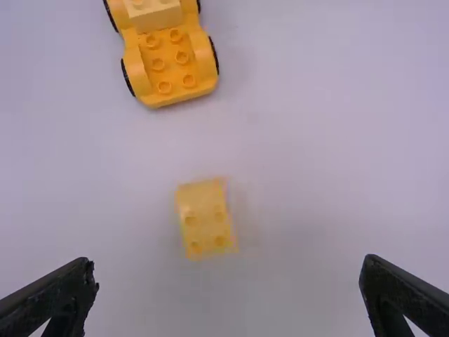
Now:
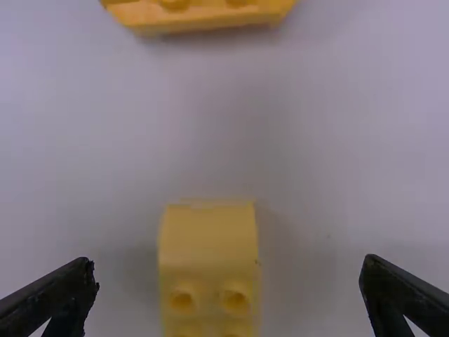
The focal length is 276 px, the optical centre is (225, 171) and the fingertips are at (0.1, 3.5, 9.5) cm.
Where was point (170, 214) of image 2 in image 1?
[180, 189]
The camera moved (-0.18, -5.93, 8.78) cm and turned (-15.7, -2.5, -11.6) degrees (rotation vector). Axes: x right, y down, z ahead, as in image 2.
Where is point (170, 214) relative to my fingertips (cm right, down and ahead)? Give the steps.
In image 1: (180, 189)
Lens distortion: small
With the camera's turn undone = (180, 189) rotated by (15.7, 2.5, 11.6) degrees = (196, 105)
Disparity in y = 105 − 214 = -109 px
Pixels from centre = 105 − 171 = -66 px
Depth = (focal length × move down − pixels from centre × move ahead) / disparity = (276 × (-5.93) − (-66) × 8.78) / (-109) = (-1636.68 − (-579.48)) / (-109) = -1057.2 / (-109) = 9.7 cm
Right of the camera = (x − centre x) × depth / focal length = (170 − 225) × 9.7 / 276 = -1.9 cm
Down from the camera = (y − centre y) × depth / focal length = (214 − 171) × 9.7 / 276 = 1.5 cm
Offset = (right, down, depth) − fingertips = (-1.9, 1.5, 9.7) − (0.1, 3.5, 9.5) = (-2.0, -2.0, 0.2) cm
Would the fingertips close on that exact spot? maybe
